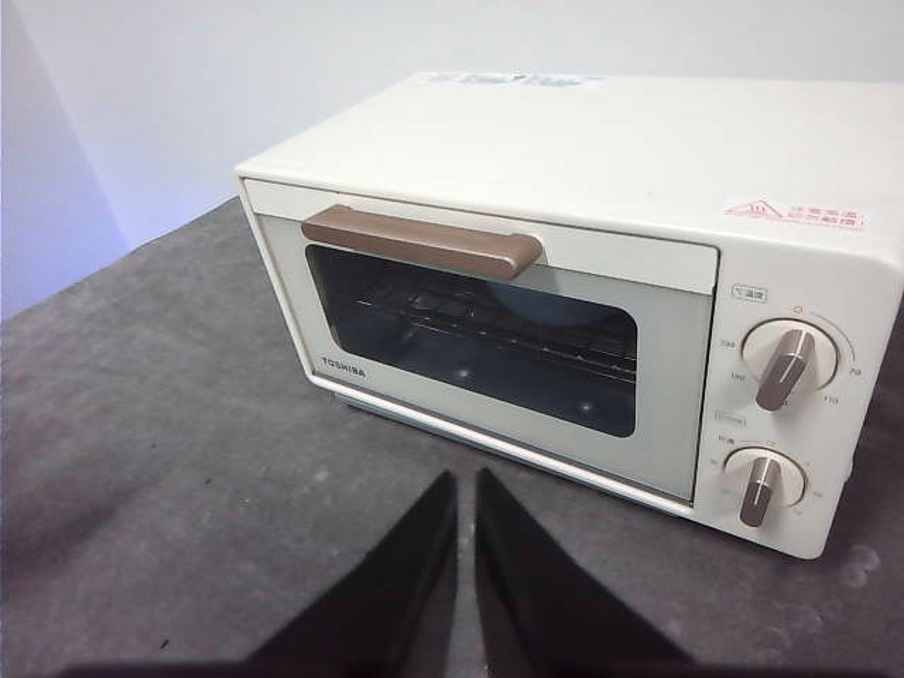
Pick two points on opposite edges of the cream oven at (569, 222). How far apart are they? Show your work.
Actual size ≈ 28.0 cm
Edge pixels: (563, 475), (574, 77)
Apparent size = √((574 − 563)² + (475 − 77)²) = 398 px
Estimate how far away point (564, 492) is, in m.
0.42
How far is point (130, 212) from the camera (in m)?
1.23
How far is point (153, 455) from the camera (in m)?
0.50
